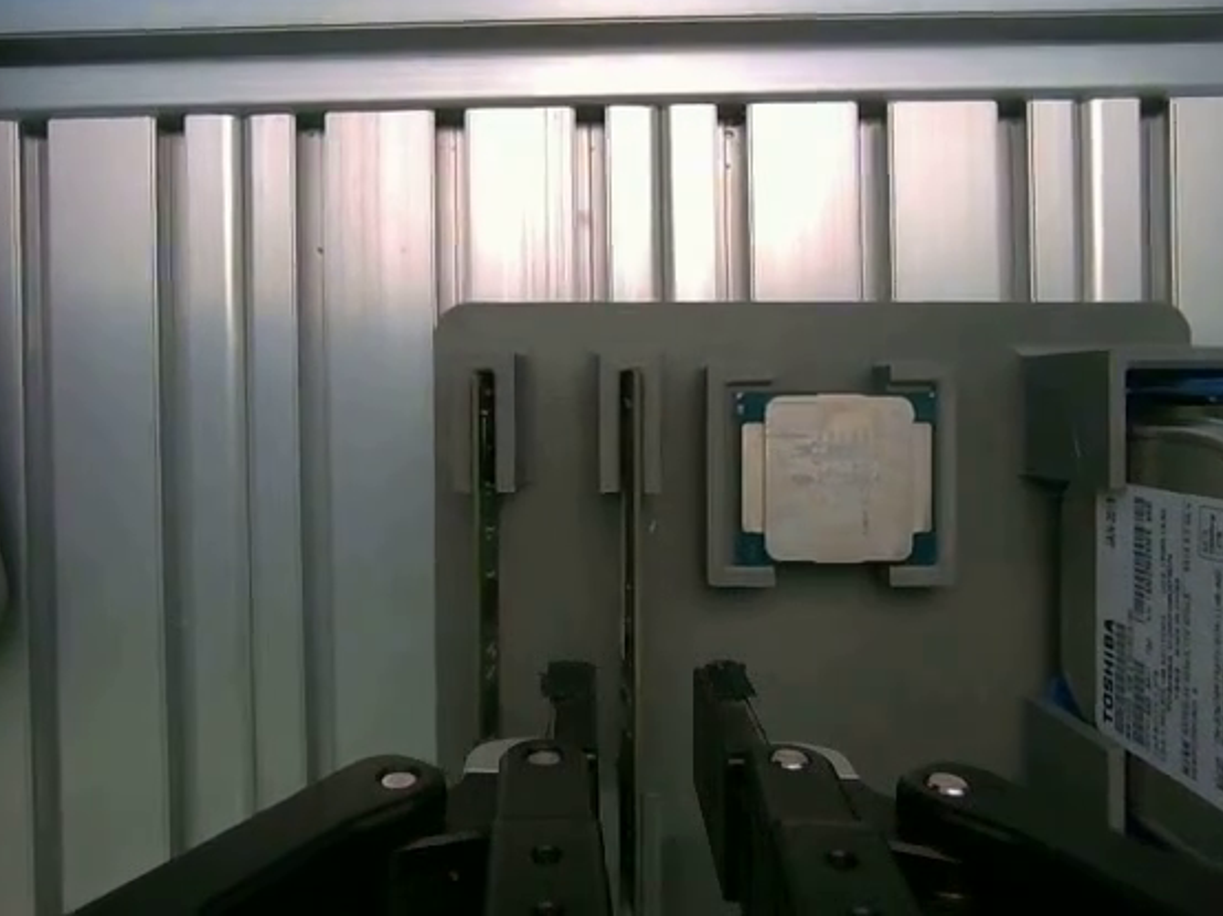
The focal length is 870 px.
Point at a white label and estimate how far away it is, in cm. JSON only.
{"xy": [1184, 594], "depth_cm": 18.0}
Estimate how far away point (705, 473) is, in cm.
23.3
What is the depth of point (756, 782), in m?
0.105
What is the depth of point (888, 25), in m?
0.243
